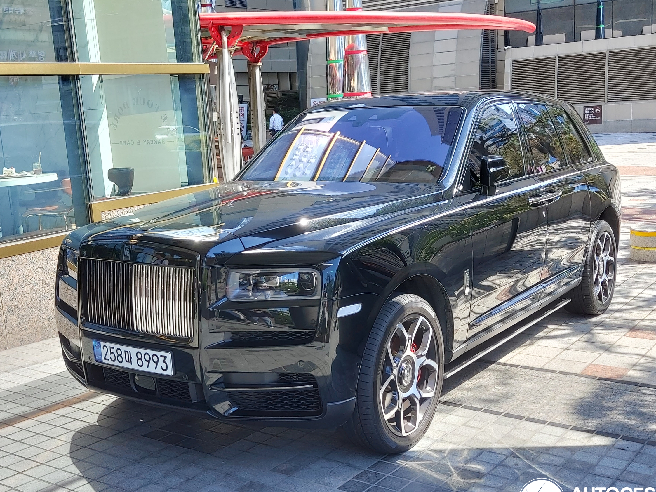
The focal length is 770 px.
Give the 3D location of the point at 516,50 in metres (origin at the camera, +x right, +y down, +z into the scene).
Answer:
(9.20, -9.53, 37.52)

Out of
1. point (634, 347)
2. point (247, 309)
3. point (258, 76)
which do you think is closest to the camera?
point (247, 309)

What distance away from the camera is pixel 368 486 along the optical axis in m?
3.64

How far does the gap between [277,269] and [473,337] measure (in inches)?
65.1

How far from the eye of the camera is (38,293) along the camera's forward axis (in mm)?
6765

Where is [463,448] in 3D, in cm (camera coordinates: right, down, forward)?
(71, 107, 403)

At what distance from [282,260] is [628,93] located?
34.3 meters

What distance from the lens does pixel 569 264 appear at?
5.89 metres

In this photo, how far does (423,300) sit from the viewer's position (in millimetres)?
4084

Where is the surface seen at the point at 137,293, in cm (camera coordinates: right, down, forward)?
(-94, 23, 377)

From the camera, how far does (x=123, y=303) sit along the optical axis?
151 inches

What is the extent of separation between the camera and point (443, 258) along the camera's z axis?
4196 millimetres

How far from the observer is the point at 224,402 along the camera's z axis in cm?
358

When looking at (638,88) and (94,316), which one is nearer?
(94,316)

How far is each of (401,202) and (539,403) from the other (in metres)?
1.53

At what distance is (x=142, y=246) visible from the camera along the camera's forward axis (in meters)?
3.75

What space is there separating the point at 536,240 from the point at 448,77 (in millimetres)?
34361

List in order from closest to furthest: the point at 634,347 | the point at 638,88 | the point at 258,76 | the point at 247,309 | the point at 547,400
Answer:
1. the point at 247,309
2. the point at 547,400
3. the point at 634,347
4. the point at 258,76
5. the point at 638,88

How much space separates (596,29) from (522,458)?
1393 inches

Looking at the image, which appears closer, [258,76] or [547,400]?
[547,400]

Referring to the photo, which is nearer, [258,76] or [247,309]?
[247,309]

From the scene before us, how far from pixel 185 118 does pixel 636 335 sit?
17.7ft

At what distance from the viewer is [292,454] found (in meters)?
4.09
